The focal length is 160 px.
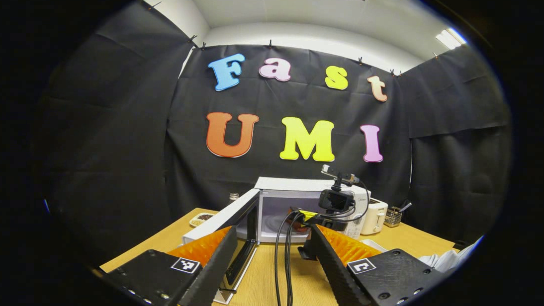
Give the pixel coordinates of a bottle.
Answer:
(233,196)

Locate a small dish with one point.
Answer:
(203,219)

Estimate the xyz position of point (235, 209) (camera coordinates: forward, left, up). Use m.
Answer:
(0.289, 0.073, -0.127)

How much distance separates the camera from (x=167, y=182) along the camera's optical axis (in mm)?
761

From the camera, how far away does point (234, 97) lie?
3.056ft

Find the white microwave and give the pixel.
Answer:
(305, 184)

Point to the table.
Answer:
(260, 295)

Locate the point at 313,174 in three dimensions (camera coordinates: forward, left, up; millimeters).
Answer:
(921, -249, -143)

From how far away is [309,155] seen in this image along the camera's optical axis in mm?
938

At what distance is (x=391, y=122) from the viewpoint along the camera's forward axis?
95.0cm

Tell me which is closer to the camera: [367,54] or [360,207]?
[360,207]

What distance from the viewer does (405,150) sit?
90.3 cm

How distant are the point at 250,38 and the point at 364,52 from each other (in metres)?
1.049

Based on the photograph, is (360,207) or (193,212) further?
(193,212)

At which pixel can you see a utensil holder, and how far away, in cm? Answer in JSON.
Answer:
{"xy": [393, 216], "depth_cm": 52.1}

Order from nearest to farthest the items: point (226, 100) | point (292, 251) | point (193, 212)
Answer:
point (292, 251), point (193, 212), point (226, 100)

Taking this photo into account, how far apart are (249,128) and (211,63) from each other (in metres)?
0.649

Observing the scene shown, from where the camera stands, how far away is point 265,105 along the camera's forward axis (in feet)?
3.133

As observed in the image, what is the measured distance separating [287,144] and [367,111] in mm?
671

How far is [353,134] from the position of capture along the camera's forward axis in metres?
0.936

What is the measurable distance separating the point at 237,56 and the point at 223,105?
48.1 cm

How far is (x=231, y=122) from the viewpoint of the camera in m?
0.905
